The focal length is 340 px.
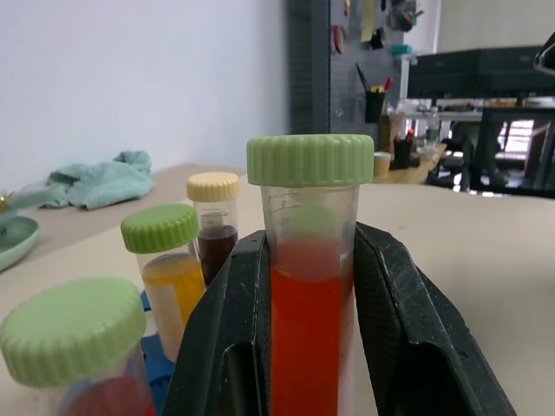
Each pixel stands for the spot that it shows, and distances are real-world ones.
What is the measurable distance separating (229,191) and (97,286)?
12.4 centimetres

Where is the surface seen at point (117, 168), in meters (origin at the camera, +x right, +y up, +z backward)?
(-0.282, 0.074, -0.600)

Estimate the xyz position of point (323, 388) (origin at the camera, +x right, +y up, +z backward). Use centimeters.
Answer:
(1.3, -5.0, -9.6)

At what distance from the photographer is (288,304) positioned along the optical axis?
0.09 m

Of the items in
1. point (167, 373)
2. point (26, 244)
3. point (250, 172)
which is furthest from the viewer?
point (26, 244)

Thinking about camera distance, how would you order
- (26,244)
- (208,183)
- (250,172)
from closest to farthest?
(250,172), (208,183), (26,244)

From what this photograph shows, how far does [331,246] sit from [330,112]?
110.9 cm

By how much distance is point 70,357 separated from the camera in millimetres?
85

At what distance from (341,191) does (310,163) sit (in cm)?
1.1

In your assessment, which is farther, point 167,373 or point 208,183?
point 208,183

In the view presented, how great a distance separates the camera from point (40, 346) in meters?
0.08

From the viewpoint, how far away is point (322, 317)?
9.0cm

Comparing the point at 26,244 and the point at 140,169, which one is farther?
the point at 140,169

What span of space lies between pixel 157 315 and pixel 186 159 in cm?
70.4

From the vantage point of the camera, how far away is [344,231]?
0.09m

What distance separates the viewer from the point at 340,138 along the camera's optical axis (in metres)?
0.07

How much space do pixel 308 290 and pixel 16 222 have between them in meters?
0.46

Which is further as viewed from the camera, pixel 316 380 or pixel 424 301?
pixel 316 380

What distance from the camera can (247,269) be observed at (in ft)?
0.26

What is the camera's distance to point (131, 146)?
69.4 cm

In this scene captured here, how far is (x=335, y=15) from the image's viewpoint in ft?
3.41

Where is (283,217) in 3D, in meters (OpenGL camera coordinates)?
(0.001, -0.002, -0.085)
